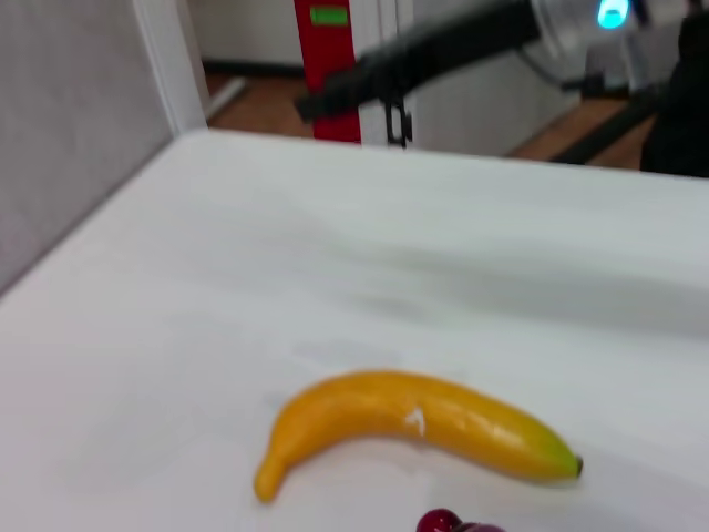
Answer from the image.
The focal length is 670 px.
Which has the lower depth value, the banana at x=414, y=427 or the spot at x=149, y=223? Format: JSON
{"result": "banana at x=414, y=427"}
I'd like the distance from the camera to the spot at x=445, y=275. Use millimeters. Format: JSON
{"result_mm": 598}
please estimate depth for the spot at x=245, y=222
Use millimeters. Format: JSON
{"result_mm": 693}
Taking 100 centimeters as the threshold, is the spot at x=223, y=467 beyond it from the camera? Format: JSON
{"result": false}
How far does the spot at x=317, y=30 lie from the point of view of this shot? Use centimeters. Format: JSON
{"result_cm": 172.5}
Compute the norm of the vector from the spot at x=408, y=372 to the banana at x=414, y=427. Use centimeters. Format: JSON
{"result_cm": 4.2}
